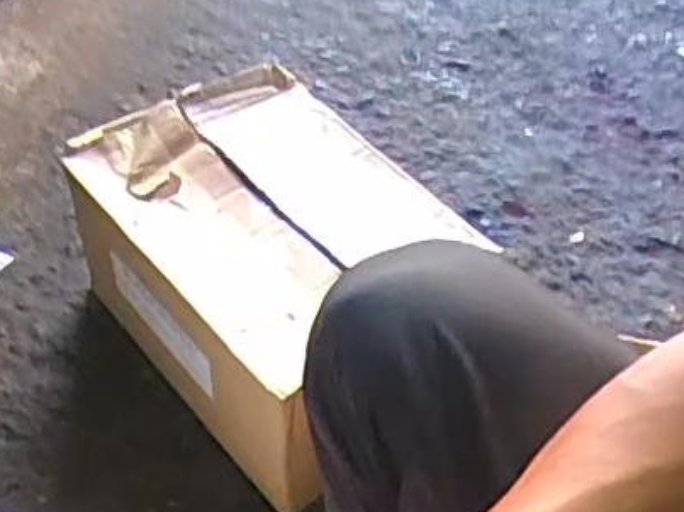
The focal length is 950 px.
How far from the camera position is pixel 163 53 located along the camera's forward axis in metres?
1.178

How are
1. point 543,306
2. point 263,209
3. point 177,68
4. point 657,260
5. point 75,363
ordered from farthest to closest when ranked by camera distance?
1. point 177,68
2. point 657,260
3. point 75,363
4. point 263,209
5. point 543,306

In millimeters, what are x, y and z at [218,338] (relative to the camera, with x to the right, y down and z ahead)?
(-96, 64, 742)

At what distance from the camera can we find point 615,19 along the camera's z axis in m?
1.315

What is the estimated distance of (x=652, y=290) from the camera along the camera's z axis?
1.018 meters

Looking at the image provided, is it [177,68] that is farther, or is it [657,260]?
[177,68]

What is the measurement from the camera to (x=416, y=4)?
1325 millimetres

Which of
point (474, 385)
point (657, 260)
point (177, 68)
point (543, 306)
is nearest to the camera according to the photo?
point (474, 385)

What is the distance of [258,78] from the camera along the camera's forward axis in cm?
92.0

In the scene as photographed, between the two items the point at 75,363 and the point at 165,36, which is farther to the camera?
the point at 165,36

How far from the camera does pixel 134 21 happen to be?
1.196 metres

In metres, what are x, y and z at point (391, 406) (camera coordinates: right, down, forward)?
(0.020, 0.061, 0.384)

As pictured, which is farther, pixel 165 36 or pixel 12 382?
pixel 165 36

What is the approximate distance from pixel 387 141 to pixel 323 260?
1.318 feet

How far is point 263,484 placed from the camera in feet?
2.745

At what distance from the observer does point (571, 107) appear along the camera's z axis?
1.220 m

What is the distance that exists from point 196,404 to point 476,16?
2.335 feet

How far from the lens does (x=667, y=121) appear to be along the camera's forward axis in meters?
1.204

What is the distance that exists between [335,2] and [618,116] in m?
0.406

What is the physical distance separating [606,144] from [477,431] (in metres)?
0.896

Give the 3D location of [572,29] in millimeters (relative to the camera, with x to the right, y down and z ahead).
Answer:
(325, -319, 1320)

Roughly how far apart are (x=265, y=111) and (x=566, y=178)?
1.365 feet

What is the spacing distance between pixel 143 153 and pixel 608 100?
651 millimetres
